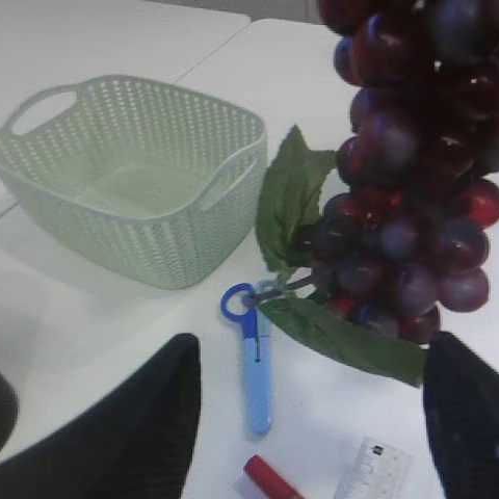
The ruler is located 21.2 cm from the end effector's fingertips.
